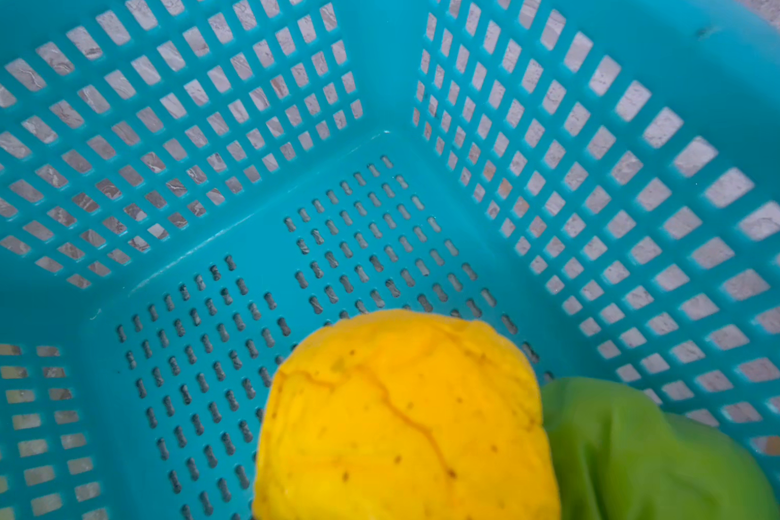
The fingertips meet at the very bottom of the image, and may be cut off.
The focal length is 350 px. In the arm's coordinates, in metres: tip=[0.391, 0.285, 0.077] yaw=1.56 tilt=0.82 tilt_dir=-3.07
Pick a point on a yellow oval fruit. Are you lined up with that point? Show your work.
Yellow oval fruit: at (403, 449)
Spot straight below the gripper: (394, 494)
Gap right in the image ≈ 0.005 m
Gap up in the image ≈ 0.012 m
Image right, in the arm's axes = (cos(yaw), sin(yaw)) = (cos(1.56), sin(1.56)) = (0.011, 1.000)
Image up, in the arm's axes = (-sin(yaw), cos(yaw)) = (-1.000, 0.011)
Move = gap right × image right + gap up × image up = 0.005 × (0.011, 1.000) + 0.012 × (-1.000, 0.011) = (-0.012, 0.005) m
Target = tip + move = (0.391, 0.285) + (-0.012, 0.005) = (0.379, 0.290) m
Length of the move = √((-0.012)² + 0.005²) = 0.013 m
Lined up (within 0.02 m)? 0.013 < 0.02, so yes
